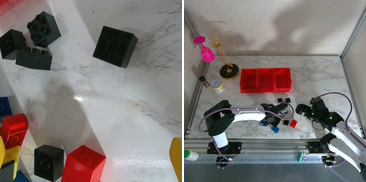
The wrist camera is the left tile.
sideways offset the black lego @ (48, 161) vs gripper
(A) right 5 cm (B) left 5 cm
B
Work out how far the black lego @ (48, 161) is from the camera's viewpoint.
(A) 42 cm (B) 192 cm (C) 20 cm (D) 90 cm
C
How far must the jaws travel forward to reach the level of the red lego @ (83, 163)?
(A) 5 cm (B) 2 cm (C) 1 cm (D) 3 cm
A
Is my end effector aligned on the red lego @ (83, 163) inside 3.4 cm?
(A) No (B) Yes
A
